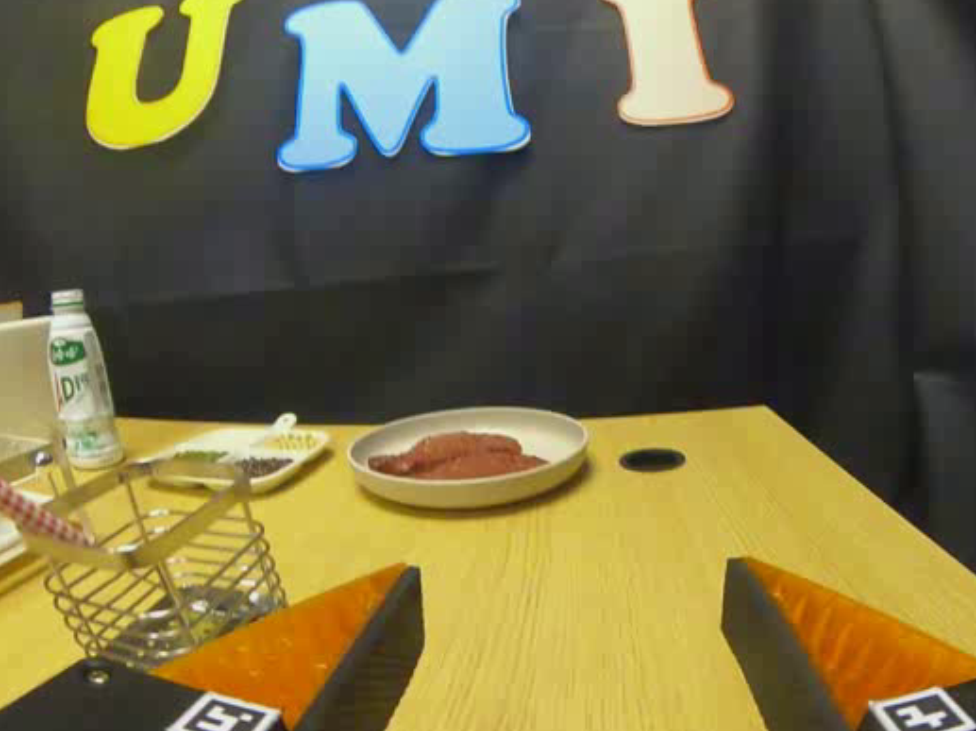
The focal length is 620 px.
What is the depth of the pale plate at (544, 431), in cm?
47.3
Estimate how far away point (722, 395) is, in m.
0.789
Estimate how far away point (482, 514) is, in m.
0.364
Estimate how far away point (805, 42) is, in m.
0.788
